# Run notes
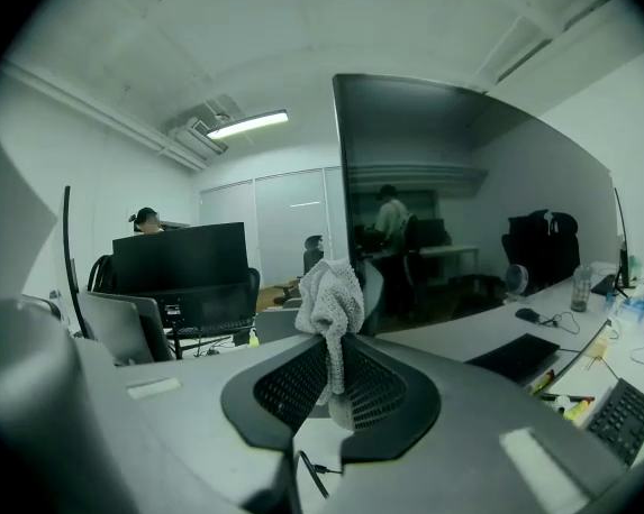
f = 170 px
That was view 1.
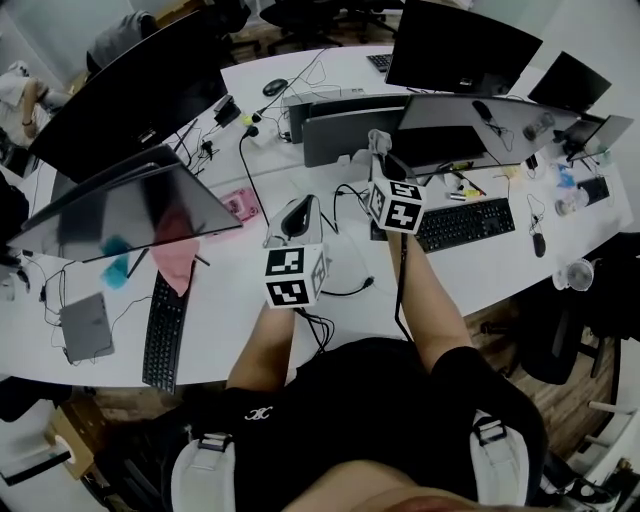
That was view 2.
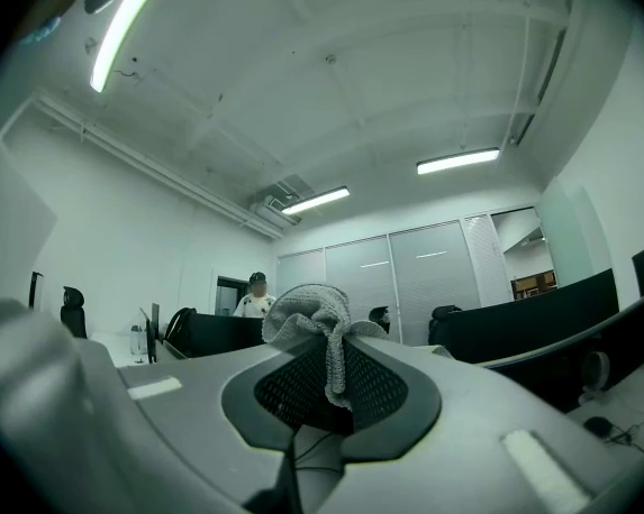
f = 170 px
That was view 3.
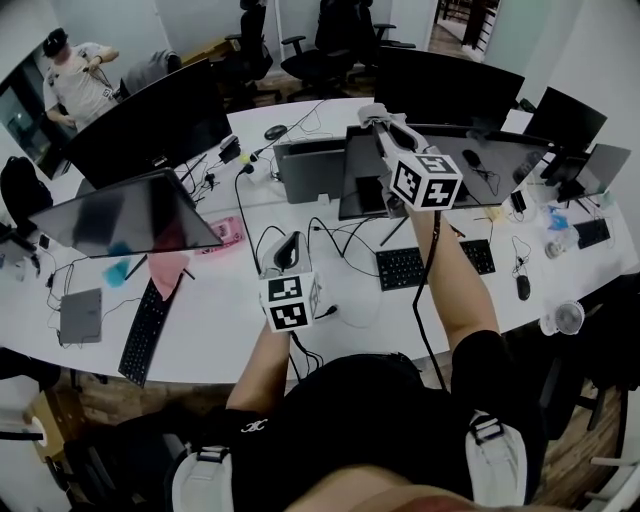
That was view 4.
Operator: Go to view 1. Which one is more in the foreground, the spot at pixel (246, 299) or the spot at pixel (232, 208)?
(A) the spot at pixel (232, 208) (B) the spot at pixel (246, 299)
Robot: B
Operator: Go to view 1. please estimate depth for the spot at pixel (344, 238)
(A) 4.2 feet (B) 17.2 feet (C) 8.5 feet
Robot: C
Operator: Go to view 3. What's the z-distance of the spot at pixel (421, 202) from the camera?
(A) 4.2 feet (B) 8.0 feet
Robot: B
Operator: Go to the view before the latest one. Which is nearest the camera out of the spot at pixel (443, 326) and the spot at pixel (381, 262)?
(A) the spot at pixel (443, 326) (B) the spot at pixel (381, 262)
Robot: A
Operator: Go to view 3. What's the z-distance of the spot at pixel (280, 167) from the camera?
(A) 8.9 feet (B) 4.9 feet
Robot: A
